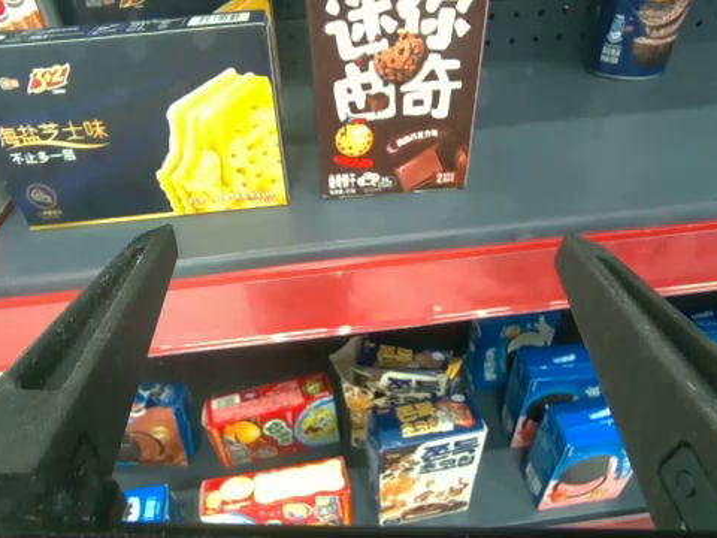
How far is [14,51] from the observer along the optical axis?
22.9cm

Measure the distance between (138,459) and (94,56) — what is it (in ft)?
1.49

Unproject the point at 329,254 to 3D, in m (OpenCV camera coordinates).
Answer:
(-0.016, -0.008, 0.271)

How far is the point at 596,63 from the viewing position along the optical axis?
468 millimetres

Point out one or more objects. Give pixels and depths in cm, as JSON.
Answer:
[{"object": "red strip", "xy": [448, 292], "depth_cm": 27.6}]

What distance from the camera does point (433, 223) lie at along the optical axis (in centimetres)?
28.6

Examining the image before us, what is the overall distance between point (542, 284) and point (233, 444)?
39.9 centimetres

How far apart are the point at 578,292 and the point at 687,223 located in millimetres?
233

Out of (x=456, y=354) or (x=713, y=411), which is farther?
(x=456, y=354)

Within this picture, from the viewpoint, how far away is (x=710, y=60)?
0.50 metres

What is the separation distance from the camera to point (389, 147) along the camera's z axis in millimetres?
290

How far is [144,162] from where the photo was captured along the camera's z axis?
27.0 centimetres

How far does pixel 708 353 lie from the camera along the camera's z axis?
0.09 meters

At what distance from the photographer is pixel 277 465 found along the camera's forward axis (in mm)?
559

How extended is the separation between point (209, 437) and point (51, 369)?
48.5 cm

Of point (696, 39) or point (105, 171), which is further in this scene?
point (696, 39)

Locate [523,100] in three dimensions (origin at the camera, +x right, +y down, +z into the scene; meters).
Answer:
(0.141, -0.145, 0.435)

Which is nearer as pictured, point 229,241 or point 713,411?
point 713,411
